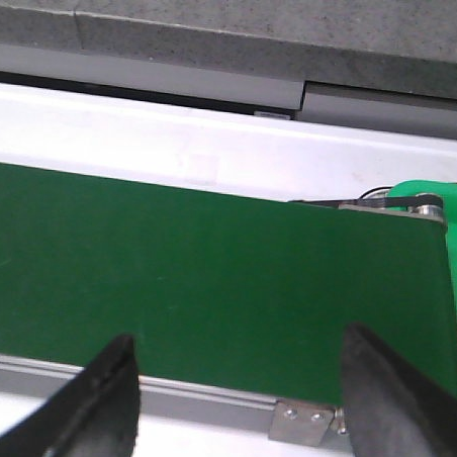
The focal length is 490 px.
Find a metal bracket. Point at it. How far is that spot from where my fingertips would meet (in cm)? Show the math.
Where the fingertips would meet: at (243, 366), depth ≈ 11.7 cm
Metal bracket: at (301, 424), depth ≈ 29.7 cm
Forward = object depth − fingertip depth = 29.7 − 11.7 = 18.0 cm
Right of the fingertips ≈ 3.6 cm
Down from the fingertips ≈ 8.3 cm
Distance = √(forward² + right² + down²) = √(18.0² + 3.6² + 8.3²) = 20.1 cm
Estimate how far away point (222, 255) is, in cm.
33.6
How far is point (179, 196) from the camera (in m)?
0.363
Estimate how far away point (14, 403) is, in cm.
34.1
